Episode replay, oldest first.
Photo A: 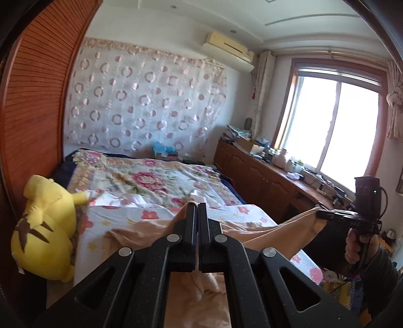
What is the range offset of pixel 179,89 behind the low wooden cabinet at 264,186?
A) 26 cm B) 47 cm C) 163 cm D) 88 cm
A
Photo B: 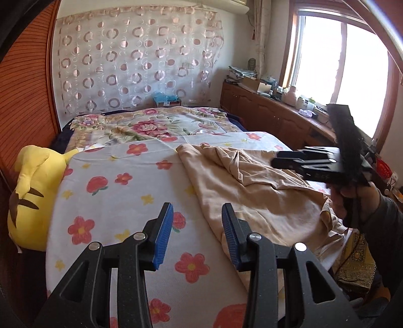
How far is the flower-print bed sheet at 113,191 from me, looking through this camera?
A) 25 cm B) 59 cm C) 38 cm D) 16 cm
A
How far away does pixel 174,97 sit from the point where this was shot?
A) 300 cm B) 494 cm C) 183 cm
C
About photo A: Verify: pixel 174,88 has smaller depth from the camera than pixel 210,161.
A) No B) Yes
B
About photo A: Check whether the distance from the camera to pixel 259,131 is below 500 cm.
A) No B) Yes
B
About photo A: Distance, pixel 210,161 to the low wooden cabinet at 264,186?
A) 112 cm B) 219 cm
A
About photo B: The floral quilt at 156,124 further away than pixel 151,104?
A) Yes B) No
B
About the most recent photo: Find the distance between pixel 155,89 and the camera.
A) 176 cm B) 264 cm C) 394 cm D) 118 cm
A
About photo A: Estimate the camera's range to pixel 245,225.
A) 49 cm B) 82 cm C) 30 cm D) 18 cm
A
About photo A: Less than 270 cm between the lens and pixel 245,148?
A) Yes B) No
A
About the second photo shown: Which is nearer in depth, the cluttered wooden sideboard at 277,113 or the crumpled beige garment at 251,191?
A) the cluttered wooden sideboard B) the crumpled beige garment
B
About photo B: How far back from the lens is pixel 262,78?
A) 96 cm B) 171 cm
B
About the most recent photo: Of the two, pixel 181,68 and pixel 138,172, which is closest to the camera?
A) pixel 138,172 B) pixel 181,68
A
